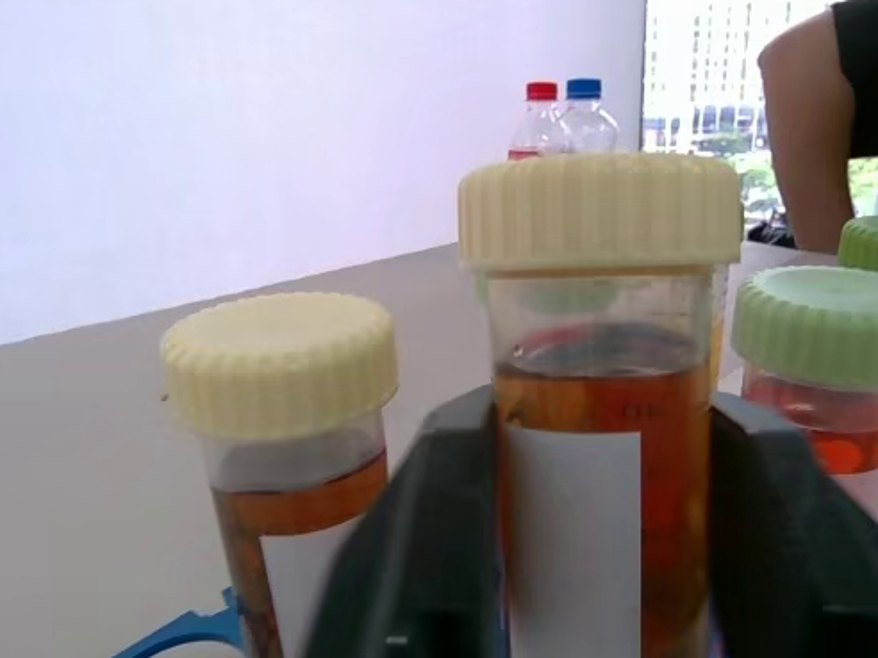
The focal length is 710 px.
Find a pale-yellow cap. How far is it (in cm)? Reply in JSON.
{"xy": [289, 364], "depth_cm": 9.9}
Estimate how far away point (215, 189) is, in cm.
77.5
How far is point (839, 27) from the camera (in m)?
0.743
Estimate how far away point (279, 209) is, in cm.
83.9
